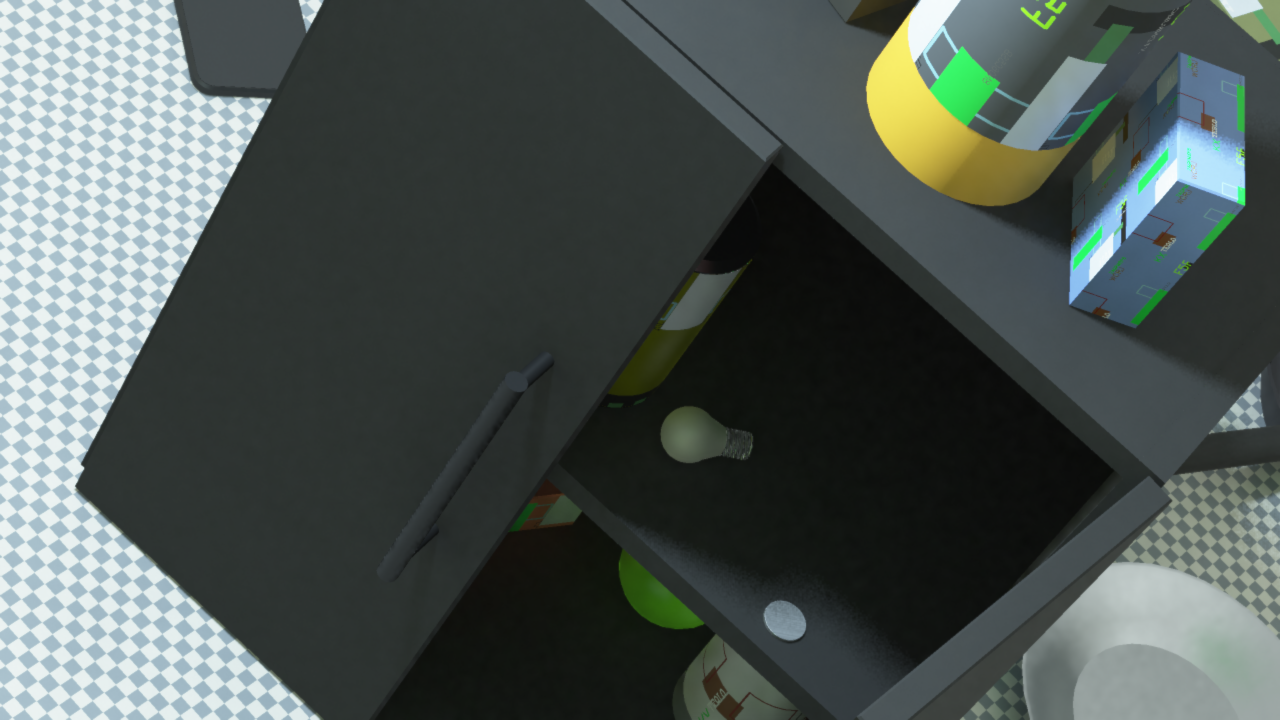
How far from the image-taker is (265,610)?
6.088ft

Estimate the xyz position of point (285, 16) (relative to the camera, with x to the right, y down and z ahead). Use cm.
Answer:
(-20.7, -20.0, 212.5)

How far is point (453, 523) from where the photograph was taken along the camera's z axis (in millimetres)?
1730

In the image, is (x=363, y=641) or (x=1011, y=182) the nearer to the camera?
(x=1011, y=182)

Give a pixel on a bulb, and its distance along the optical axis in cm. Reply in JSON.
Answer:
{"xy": [702, 437], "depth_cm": 169.8}

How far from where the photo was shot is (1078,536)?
4.727 feet

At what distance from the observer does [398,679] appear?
1.825 m

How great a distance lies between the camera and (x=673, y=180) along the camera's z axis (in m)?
1.524

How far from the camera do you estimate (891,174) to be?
4.957ft

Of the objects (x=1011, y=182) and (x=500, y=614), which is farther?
(x=500, y=614)

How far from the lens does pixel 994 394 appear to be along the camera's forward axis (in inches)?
71.64

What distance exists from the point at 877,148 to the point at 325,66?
0.852ft

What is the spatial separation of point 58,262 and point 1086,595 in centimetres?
61.9

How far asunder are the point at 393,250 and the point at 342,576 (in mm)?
222

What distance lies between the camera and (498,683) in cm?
191.9

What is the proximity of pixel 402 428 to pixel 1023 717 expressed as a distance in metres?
0.510

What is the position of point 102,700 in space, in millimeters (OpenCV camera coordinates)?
(-271, 172, 1835)

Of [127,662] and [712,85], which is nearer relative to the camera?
[712,85]
